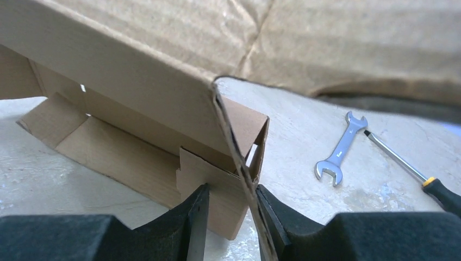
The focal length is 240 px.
Prompt: If I tell someone standing where the camera is to look right of the wrench @ (329,166) to find the yellow-and-black-handled screwdriver @ (448,199), is that correct advice?
Response: Yes.

Prompt: If the arm reached for the image centre instead of the wrench @ (329,166), which way would it be off from the wrench @ (329,166), right or left?
Response: Left.

Prompt: If the gripper is at the image centre, which way, left or right, must it move in the image to get away from the yellow-and-black-handled screwdriver @ (448,199)?
Response: Left.

